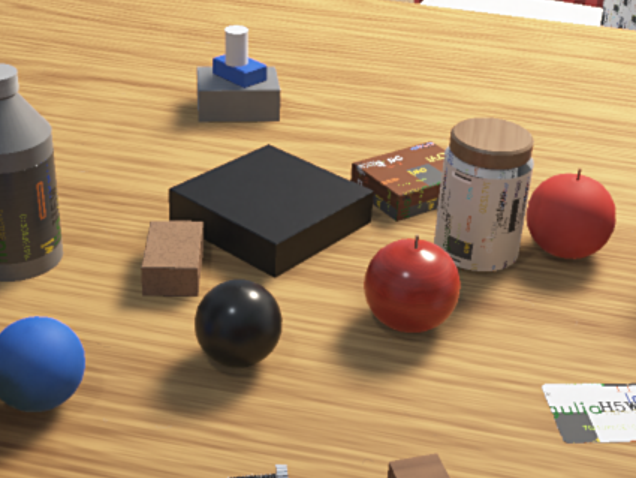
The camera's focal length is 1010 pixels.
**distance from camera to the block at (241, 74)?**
The depth is 37.6 inches.

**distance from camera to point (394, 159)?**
The depth is 34.2 inches.

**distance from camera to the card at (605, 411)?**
The depth is 25.2 inches.

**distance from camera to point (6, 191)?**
The depth is 27.4 inches.

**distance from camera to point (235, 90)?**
The depth is 37.7 inches.

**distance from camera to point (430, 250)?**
The depth is 26.8 inches.

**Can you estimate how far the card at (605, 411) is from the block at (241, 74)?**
Just about 19.1 inches.

